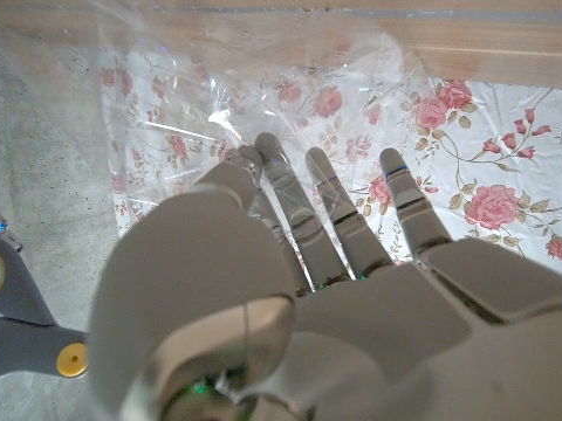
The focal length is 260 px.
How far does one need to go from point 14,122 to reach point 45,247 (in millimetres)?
363

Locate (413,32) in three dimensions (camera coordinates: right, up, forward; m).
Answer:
(0.148, 0.182, 0.285)

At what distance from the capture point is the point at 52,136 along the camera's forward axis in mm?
860

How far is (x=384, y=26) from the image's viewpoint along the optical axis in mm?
274

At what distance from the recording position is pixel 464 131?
18.50 inches

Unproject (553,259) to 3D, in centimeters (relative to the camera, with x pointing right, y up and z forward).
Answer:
(49.6, -8.1, 44.1)

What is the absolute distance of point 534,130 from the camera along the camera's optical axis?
16.66 inches

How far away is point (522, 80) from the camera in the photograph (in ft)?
1.268

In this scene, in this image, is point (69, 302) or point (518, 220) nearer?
point (518, 220)

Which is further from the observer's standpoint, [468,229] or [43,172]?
[43,172]

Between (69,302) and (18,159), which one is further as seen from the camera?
(69,302)

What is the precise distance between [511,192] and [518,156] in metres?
0.060

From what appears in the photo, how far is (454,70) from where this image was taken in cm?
40.5

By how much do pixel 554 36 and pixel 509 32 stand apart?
4.0 centimetres

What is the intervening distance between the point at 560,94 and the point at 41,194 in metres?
1.297

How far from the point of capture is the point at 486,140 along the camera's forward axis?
457 millimetres

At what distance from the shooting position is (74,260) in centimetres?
99.9

